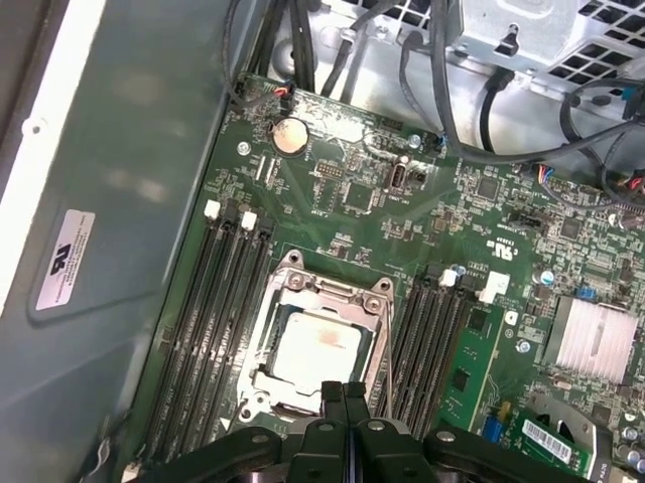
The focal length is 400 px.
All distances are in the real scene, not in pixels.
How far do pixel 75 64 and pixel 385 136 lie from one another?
0.18 meters

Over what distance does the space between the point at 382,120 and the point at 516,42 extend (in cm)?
8.7

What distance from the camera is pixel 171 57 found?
14.7 cm

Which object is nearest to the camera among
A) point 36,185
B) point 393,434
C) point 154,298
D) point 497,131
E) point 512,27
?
point 36,185

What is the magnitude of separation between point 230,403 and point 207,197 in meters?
0.12

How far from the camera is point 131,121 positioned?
0.433 ft

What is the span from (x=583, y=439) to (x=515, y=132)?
0.18 m

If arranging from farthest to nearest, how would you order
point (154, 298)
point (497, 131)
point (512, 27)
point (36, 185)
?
1. point (497, 131)
2. point (154, 298)
3. point (512, 27)
4. point (36, 185)

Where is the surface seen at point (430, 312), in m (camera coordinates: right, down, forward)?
(0.065, 0.039, 0.234)

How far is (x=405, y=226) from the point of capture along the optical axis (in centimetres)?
23.8

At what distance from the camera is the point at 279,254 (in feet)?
0.76

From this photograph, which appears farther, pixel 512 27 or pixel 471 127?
pixel 471 127

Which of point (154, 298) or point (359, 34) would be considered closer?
point (154, 298)

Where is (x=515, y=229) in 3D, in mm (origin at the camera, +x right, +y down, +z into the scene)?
(119, -10, 243)

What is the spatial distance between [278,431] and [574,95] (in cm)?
26.4

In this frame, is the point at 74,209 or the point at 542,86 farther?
the point at 542,86

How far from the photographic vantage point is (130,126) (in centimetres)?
13.3

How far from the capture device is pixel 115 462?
22.2 centimetres

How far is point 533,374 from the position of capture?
0.793ft

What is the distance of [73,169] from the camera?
0.11 meters

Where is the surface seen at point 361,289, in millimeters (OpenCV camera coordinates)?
(24, 25, 229)

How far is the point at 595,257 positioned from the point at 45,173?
281 mm

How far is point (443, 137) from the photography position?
0.22 m
